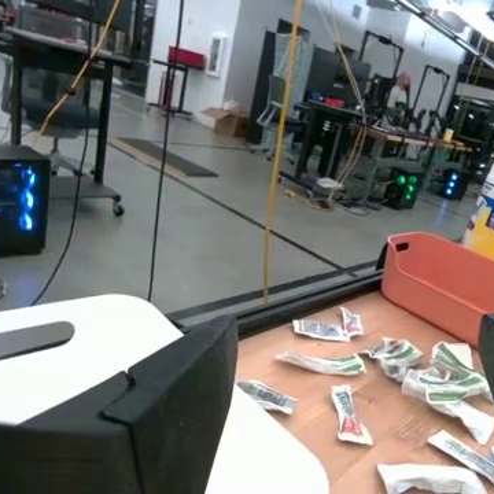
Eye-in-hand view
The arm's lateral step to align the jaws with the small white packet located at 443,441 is 0.091 m right.
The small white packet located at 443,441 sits 0.349 m from the camera.
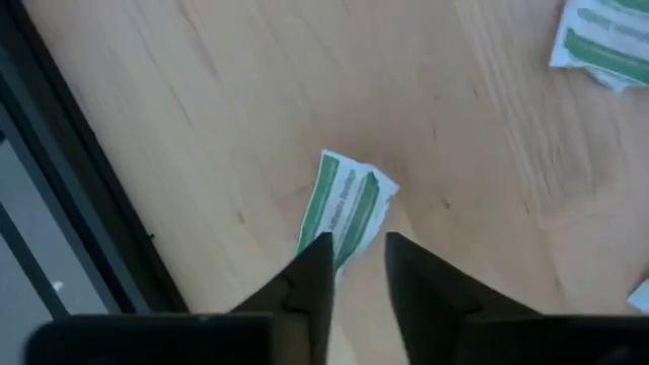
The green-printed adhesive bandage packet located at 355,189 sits 0.132 m from the camera.
